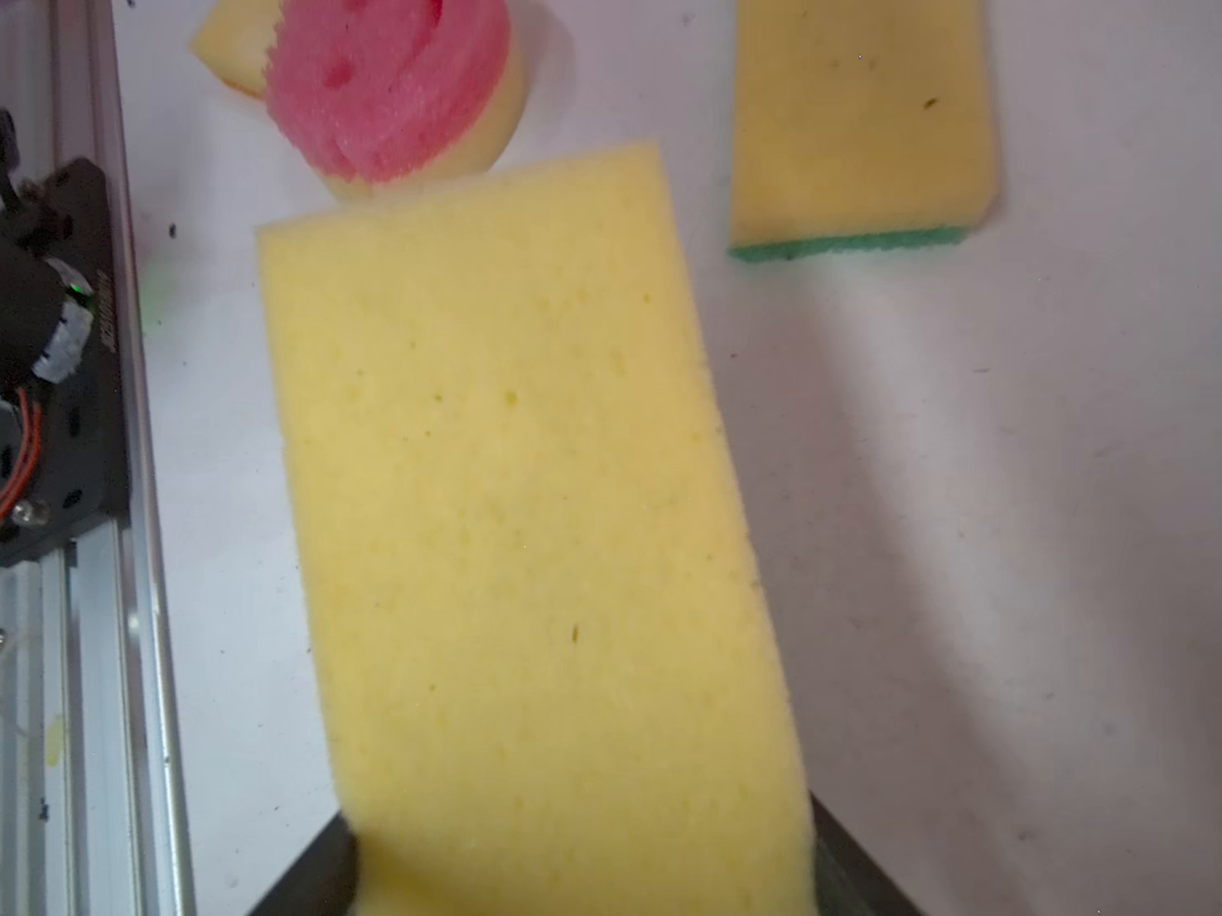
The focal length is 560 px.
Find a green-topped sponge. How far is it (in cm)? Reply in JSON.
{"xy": [864, 118], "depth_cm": 16.6}
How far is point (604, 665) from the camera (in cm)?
8.4
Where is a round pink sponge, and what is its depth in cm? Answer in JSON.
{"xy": [383, 74], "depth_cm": 20.6}
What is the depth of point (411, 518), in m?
0.09
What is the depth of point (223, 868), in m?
0.18
